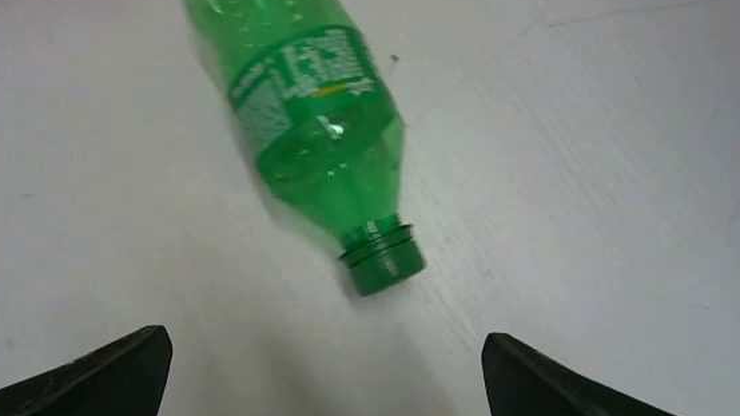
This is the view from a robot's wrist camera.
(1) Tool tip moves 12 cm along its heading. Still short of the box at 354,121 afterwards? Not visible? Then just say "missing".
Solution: missing
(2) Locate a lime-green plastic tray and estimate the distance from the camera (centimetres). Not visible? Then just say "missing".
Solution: missing
